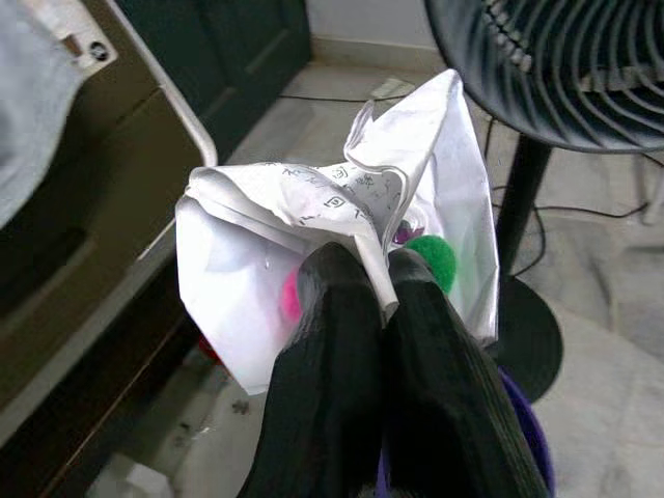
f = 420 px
### i need the depth for the pink ball at (288,299)
In centimeters, please.
11.9 cm

### Work out whether the spot at pixel (222,397) or the spot at pixel (23,273) is the more distant one.
the spot at pixel (222,397)

### Which is the far one, the spot at pixel (592,253) or the spot at pixel (161,128)?
the spot at pixel (592,253)

### Of the spot at pixel (499,56) and the spot at pixel (28,476), which sits deeper in the scene?
the spot at pixel (28,476)

### What depth would a depth sensor at the camera report for the spot at pixel (18,461), in centimeters?
31.0 cm

